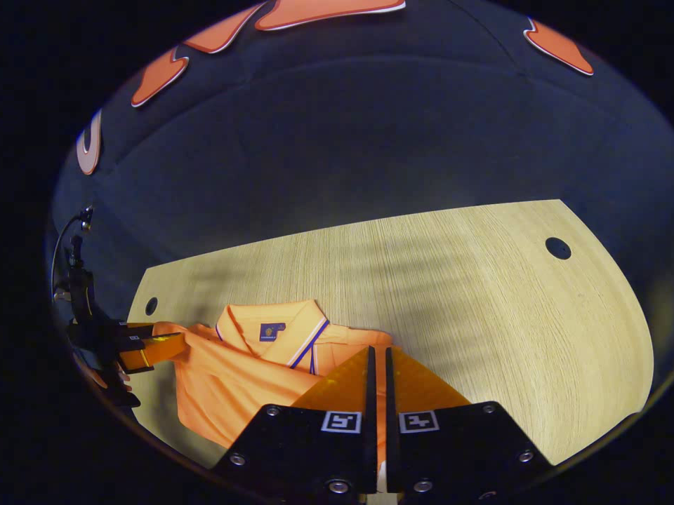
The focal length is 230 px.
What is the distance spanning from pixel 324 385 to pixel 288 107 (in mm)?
285

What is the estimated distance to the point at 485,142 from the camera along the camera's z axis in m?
0.223

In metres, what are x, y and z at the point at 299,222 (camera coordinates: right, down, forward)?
(-0.067, -0.059, 0.387)

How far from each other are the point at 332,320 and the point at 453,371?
0.528 feet

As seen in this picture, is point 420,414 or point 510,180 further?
point 510,180

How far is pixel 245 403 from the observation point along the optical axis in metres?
0.201

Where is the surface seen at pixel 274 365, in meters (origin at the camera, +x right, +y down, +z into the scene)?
(-0.081, 0.150, 0.232)

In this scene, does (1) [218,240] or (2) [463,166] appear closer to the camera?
(2) [463,166]

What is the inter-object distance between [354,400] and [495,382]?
0.193 metres

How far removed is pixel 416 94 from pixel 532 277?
0.316 m

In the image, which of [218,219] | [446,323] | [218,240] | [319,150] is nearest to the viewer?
[446,323]

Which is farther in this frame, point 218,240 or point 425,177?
point 218,240

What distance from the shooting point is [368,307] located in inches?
10.78

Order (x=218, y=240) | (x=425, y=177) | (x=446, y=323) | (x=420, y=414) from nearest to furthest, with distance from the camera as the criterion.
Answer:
1. (x=420, y=414)
2. (x=446, y=323)
3. (x=425, y=177)
4. (x=218, y=240)

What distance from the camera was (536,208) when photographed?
31.6 centimetres

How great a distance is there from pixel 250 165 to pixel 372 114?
173 millimetres

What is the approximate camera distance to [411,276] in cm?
29.0

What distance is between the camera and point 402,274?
0.973ft

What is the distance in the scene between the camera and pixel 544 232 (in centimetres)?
27.2

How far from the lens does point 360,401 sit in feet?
0.262

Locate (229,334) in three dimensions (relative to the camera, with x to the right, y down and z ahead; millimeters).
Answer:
(-159, 129, 275)

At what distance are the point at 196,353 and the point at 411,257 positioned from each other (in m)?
0.372

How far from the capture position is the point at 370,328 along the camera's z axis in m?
0.252
